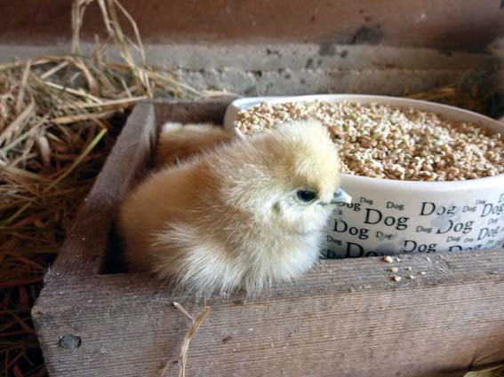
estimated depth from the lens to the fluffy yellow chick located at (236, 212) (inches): 9.9
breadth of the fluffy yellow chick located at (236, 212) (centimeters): 5.4
